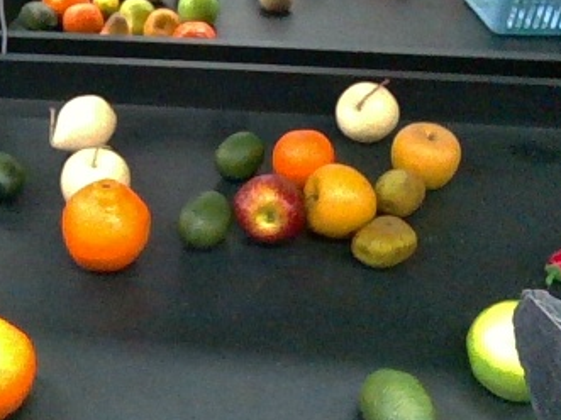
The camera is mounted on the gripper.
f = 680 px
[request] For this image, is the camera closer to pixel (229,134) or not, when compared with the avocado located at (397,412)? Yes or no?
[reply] no
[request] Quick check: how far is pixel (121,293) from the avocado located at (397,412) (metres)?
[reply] 0.298 m
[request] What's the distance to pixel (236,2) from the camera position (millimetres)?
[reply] 1581 mm
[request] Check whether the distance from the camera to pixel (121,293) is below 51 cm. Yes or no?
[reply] no
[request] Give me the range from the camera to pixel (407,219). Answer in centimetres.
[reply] 83.8 cm
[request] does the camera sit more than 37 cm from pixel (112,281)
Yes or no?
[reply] yes
